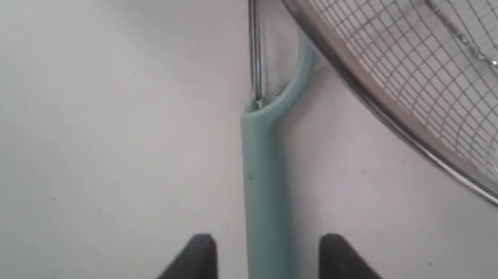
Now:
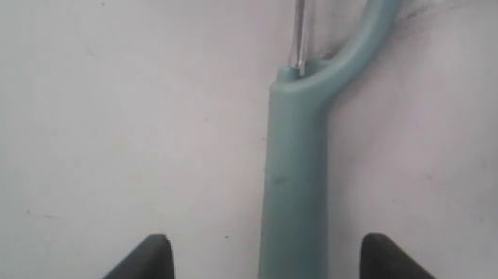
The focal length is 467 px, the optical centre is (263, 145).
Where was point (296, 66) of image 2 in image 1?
[255, 101]
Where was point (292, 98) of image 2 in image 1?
[254, 121]
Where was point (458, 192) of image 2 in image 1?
[385, 182]
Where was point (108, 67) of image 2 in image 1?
[141, 110]
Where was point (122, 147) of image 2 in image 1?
[152, 161]
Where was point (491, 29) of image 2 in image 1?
[388, 67]
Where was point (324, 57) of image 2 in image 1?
[276, 94]
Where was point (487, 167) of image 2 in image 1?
[403, 162]
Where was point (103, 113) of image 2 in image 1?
[139, 139]
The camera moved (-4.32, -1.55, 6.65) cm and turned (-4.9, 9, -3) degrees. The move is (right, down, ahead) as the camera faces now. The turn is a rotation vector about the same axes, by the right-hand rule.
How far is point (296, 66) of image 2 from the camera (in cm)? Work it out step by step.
Same point in image 1: (255, 101)
Lens distortion: small
Corrected for the turn = (255, 101) rotated by (4.9, -9, 3) degrees = (184, 57)
Disparity in x = 184 - 296 = -112 px
Pixels from centre = 184 - 263 = -79 px
Depth = (focal length × move right - pixels from centre × move ahead) / disparity = (467 × (-4.32) - (-79) × 6.65) / (-112) = (-2017.44 - (-525.35)) / (-112) = -1492.09 / (-112) = 13.3 cm
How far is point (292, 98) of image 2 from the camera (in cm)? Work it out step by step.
Same point in image 1: (254, 121)
Lens distortion: small
Corrected for the turn = (254, 121) rotated by (4.9, -9, 3) degrees = (182, 78)
Disparity in x = 182 - 292 = -110 px
Pixels from centre = 182 - 263 = -81 px
Depth = (focal length × move right - pixels from centre × move ahead) / disparity = (467 × (-4.32) - (-81) × 6.65) / (-110) = (-2017.44 - (-538.65)) / (-110) = -1478.79 / (-110) = 13.4 cm
